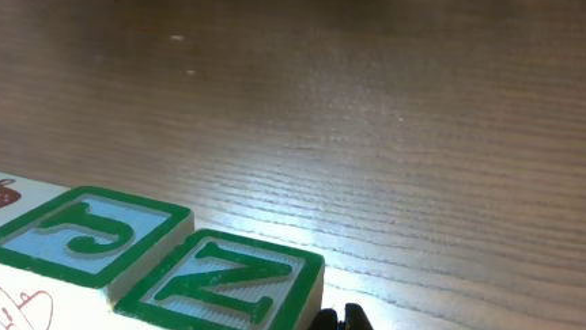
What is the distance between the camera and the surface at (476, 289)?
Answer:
21.1 centimeters.
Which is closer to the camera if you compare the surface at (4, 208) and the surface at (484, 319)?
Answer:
The surface at (4, 208).
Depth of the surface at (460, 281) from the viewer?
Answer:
21.2 centimeters.
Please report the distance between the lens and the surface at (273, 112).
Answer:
21.9 centimeters.
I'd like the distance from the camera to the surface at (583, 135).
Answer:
19.2 centimeters.
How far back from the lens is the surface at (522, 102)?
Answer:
19.5 centimeters.
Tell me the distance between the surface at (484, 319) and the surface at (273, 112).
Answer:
14.8 centimeters.
